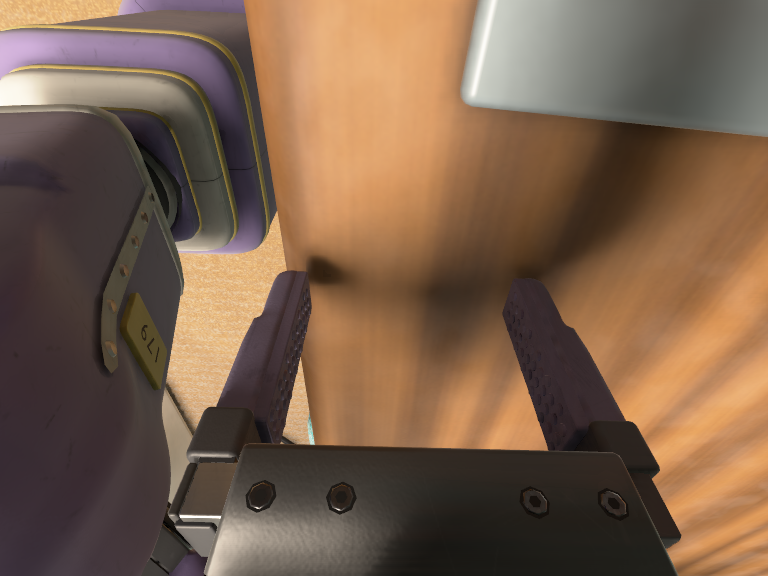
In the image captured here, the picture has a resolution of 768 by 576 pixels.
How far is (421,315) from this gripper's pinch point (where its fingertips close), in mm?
26

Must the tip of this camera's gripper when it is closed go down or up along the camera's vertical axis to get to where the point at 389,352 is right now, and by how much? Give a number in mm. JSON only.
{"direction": "down", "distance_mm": 28}

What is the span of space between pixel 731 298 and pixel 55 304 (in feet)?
0.900

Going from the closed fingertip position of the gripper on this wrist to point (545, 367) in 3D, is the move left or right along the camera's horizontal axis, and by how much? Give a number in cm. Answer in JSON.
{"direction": "right", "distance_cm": 3.4}

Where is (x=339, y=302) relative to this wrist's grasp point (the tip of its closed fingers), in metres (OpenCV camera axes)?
(-0.027, 0.004, 0.020)

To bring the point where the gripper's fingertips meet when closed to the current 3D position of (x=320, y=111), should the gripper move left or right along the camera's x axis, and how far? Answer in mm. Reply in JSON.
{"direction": "left", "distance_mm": 27}

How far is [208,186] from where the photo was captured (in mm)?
418

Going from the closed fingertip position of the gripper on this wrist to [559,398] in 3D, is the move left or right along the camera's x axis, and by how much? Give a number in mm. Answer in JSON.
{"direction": "right", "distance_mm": 34}

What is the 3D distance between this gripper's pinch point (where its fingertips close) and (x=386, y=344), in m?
0.043

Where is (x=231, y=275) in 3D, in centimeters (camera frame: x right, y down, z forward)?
(-49.1, -4.0, 119.7)

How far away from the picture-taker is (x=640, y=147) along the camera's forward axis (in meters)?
0.109

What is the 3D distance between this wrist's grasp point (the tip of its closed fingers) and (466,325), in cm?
4.0

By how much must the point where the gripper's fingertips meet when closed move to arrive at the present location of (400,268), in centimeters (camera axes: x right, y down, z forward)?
(-0.3, -0.9, 0.8)

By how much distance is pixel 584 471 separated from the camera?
0.213 ft

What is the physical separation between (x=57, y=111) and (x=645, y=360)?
0.409 m

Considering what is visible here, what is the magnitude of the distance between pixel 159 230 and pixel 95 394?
0.212m

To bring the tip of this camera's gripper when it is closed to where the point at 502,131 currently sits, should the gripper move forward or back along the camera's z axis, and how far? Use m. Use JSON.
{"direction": "back", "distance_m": 0.023}

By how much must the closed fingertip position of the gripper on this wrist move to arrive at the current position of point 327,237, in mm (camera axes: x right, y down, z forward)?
(-29, -19, 0)

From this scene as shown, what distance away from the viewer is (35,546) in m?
0.140

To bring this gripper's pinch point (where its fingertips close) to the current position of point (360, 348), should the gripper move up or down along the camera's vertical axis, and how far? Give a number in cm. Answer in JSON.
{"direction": "down", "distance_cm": 2.6}
